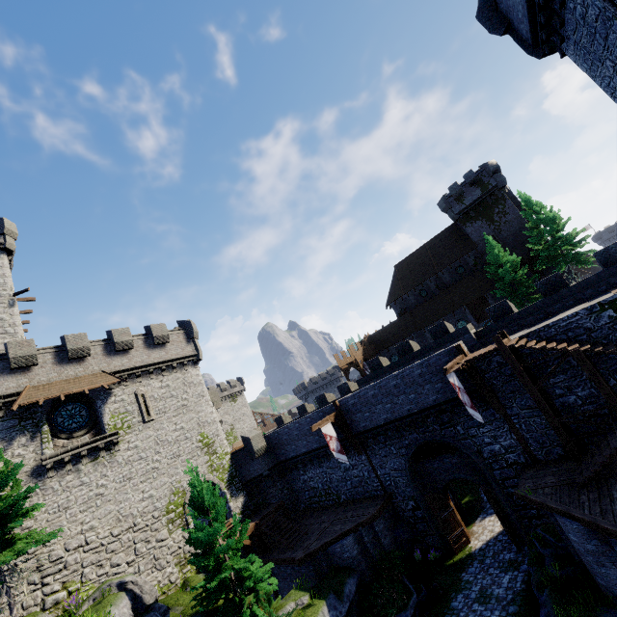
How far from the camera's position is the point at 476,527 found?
2016 centimetres

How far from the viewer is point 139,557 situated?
19.1 m

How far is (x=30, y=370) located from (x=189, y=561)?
15966 mm

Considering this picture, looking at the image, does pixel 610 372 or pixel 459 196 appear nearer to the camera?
pixel 610 372

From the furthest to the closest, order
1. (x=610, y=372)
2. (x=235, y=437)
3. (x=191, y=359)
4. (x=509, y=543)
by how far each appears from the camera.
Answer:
(x=235, y=437), (x=191, y=359), (x=509, y=543), (x=610, y=372)

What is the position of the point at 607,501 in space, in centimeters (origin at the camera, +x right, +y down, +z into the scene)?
(1081, 698, 1114)

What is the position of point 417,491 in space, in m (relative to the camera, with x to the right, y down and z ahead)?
(7.09, 11.83, 19.98)

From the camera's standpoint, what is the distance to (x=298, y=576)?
1961 centimetres

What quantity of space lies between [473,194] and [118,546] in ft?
162

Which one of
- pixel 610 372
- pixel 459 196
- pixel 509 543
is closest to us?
pixel 610 372

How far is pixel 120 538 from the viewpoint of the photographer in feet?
62.7

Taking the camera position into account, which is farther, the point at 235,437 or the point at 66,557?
the point at 235,437

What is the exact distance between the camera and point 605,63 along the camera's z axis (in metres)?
10.1

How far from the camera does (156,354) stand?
1040 inches

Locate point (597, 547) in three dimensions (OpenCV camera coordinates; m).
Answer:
(10.25, 8.47, 10.95)

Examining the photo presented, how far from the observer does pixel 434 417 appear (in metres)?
19.0

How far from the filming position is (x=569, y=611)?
11.1 metres

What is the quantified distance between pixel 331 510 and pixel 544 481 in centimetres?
1509

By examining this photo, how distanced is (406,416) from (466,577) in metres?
8.34

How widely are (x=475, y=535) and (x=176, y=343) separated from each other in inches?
1048

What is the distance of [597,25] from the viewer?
9164 mm

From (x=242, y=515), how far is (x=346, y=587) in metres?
11.1

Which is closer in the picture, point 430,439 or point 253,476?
point 430,439
